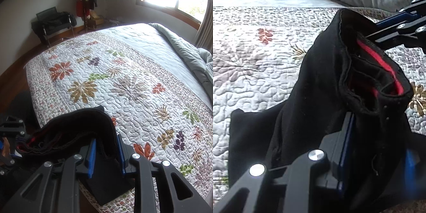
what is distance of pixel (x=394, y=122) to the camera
9.2 centimeters
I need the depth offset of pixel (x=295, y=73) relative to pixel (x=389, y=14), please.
-32.4 centimeters
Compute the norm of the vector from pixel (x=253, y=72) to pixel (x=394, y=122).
40.6 centimeters
